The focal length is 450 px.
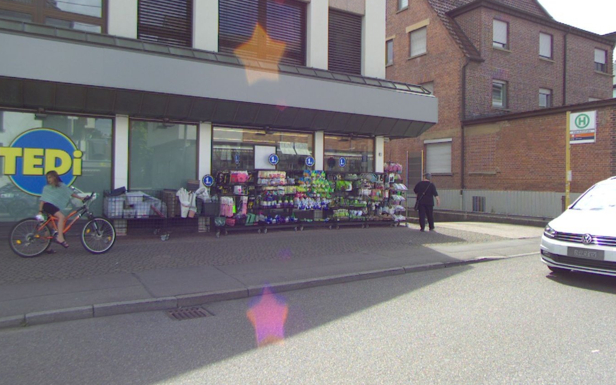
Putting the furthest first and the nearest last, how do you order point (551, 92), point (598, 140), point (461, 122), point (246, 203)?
point (551, 92) → point (461, 122) → point (598, 140) → point (246, 203)

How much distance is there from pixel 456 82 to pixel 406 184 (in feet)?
30.5

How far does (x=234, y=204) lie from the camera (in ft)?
35.3

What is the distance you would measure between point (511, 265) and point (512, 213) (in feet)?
36.8

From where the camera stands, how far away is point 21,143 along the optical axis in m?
8.51

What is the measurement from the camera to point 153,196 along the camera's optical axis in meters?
9.59

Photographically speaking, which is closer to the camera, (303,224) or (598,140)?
(303,224)

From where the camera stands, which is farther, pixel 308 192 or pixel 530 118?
pixel 530 118

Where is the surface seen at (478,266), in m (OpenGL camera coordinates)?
(2.99, -1.25, -8.16)

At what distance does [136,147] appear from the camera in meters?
9.71

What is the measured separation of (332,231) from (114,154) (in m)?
5.26

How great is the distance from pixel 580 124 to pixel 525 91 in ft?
37.9

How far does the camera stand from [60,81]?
798 cm

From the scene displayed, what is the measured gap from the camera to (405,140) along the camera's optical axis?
2516 cm

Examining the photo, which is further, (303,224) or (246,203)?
(303,224)

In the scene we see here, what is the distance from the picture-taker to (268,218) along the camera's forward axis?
10.9m

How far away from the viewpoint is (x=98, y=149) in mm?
9292

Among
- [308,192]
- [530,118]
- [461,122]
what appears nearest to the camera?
[308,192]

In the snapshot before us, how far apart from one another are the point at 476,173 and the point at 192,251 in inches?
651

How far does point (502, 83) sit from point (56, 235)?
22.6 metres

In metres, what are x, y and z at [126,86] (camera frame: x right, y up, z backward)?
(-3.55, 1.99, -8.55)

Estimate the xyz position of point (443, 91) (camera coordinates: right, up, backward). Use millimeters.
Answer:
(6795, 4906, -22815)

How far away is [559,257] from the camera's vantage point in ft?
25.4
